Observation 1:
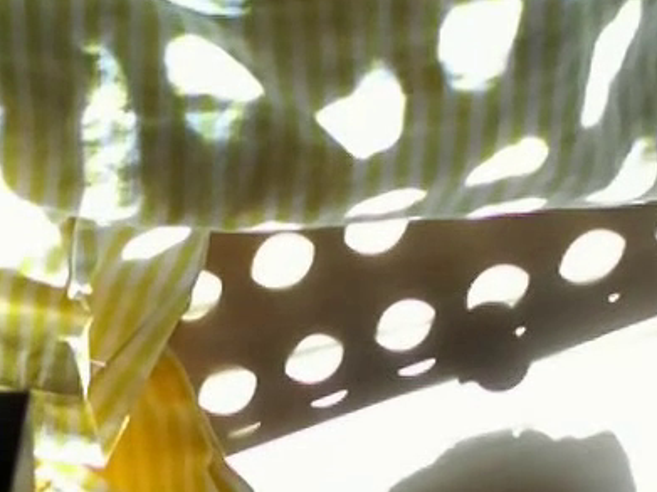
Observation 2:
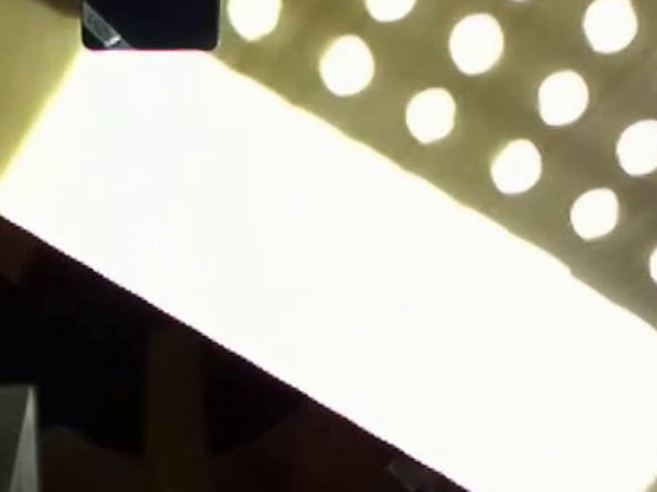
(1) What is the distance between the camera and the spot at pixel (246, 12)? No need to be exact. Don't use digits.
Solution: five hundred thirteen millimetres
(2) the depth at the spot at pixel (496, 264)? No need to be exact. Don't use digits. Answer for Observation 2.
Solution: five hundred seventy-eight millimetres
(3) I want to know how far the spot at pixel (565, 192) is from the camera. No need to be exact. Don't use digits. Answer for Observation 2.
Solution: five hundred sixty-six millimetres
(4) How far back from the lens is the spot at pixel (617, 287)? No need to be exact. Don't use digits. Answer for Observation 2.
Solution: five hundred ninety millimetres
